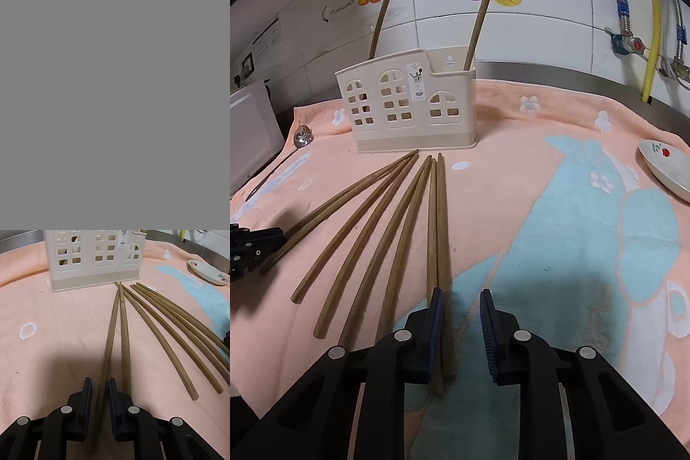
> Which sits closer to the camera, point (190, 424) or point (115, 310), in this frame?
point (190, 424)
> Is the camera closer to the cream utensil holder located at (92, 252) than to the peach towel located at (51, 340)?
no
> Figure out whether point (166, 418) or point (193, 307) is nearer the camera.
point (166, 418)
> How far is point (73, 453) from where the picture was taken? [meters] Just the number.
0.083
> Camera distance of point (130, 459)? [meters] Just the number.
0.085
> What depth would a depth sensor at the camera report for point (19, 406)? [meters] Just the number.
0.098
